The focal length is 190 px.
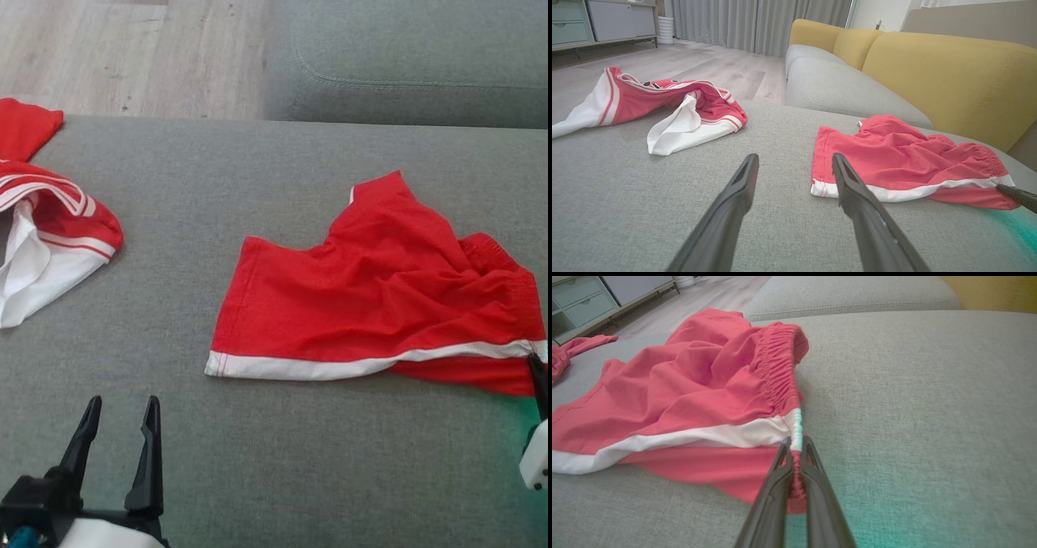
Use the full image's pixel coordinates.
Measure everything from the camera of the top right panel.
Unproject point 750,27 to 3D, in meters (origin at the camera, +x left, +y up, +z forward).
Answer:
(0.782, 2.092, 3.250)

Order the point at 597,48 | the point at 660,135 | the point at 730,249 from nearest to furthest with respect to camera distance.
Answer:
the point at 730,249, the point at 660,135, the point at 597,48

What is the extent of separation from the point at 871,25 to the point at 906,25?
79.6 centimetres

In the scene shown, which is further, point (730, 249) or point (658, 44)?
point (658, 44)

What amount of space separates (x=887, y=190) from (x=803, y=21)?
291.5 cm

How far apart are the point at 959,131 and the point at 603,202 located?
97.2 centimetres

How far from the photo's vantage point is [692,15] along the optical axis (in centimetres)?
312.3

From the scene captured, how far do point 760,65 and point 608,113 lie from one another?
2.574 metres

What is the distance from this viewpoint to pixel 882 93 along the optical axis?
33.38 inches

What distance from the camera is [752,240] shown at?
0.570 ft

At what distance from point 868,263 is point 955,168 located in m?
0.290

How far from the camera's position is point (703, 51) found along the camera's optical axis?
2716mm

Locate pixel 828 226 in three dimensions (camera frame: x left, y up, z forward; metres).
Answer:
(-0.037, -0.090, 0.198)

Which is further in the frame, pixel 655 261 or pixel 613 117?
pixel 613 117

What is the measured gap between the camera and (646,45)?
241.9 centimetres

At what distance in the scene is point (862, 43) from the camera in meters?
1.653

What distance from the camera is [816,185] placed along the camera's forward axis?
230 mm

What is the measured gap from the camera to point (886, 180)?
0.832ft

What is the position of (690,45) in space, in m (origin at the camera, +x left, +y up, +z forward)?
(1.677, 1.603, 2.927)

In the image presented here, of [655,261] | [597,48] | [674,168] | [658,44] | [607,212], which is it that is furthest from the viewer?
[658,44]

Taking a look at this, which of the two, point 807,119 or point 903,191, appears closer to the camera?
point 903,191

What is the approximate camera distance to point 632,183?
19.6cm

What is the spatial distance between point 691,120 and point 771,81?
1.834 meters
